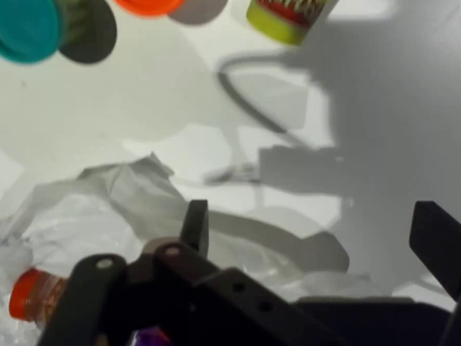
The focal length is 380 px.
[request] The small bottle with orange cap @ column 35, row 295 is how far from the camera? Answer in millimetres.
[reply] 329 millimetres
